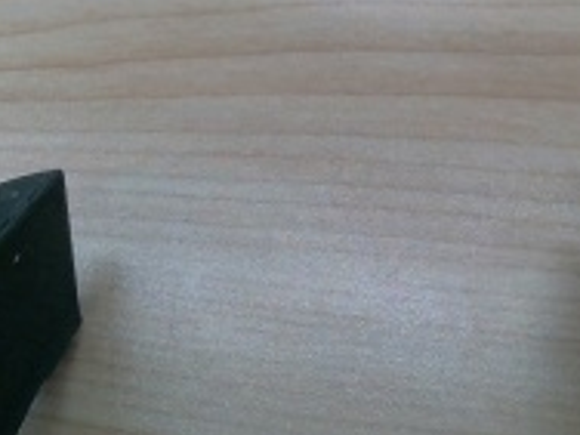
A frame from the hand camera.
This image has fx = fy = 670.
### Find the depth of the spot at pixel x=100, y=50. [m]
0.12 m.

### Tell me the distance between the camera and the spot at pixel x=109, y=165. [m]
0.11 m.

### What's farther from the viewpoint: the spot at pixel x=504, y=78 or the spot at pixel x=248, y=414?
The spot at pixel x=504, y=78.

